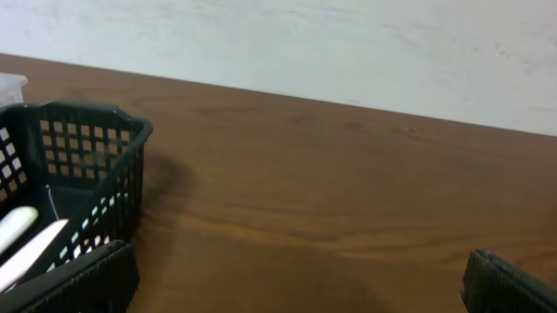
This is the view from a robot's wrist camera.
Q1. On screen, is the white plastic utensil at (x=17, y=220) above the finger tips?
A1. yes

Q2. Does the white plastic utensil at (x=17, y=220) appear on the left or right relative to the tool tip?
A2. left

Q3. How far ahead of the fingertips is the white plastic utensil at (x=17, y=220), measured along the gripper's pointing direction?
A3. 0.168 metres

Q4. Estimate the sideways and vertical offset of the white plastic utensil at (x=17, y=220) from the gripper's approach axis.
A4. 0.238 metres left and 0.109 metres down

